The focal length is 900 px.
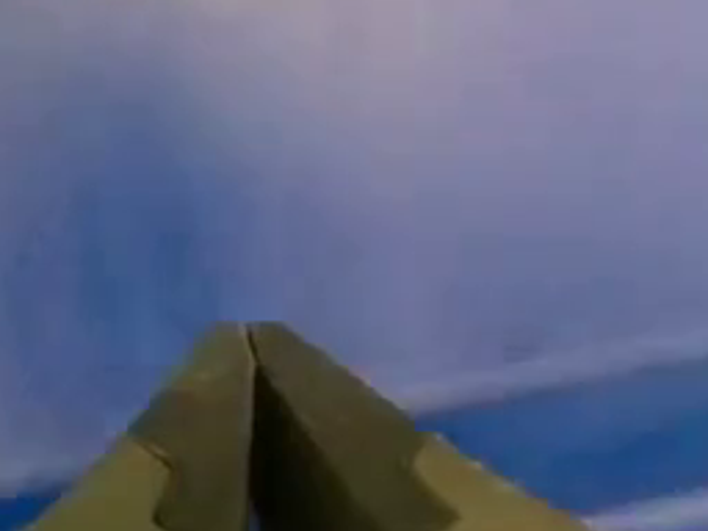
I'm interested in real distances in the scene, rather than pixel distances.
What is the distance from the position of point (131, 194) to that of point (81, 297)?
0.015 metres

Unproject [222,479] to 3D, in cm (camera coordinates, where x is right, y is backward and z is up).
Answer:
(-1.0, -6.7, -1.6)

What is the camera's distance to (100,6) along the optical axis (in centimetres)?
10.8

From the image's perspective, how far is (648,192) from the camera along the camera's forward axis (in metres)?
0.135

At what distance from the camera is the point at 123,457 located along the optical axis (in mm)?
68

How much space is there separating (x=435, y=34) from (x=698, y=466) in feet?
0.227

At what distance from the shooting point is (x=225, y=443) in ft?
0.238

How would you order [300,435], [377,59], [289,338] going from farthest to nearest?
[377,59]
[289,338]
[300,435]

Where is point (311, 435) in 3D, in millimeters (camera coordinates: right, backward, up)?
(-4, -77, -14)

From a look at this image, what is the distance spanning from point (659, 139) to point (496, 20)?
29 millimetres

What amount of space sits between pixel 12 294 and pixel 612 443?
85 millimetres

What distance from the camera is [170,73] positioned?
11.2 cm

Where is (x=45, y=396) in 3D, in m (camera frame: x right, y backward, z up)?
(-0.041, -0.115, -0.018)

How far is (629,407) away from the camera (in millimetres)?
139

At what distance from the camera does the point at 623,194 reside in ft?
0.439

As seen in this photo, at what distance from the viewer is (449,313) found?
0.130m

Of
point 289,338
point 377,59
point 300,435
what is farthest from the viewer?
point 377,59

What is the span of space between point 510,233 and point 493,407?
2.5 cm

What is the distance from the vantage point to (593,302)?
136mm

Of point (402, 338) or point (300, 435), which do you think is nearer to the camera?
point (300, 435)

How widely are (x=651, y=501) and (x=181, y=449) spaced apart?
0.271ft

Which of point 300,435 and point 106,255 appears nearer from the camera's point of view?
point 300,435
